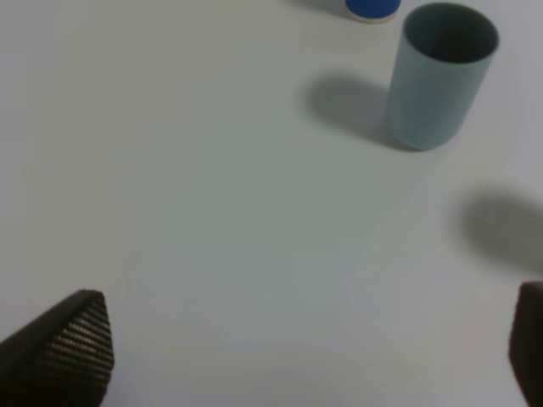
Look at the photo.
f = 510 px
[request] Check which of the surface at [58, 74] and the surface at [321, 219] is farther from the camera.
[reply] the surface at [58, 74]
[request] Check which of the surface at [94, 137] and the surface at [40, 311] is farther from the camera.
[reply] the surface at [94, 137]
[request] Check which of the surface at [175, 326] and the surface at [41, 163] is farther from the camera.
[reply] the surface at [41, 163]
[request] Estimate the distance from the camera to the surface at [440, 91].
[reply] 38.0 cm
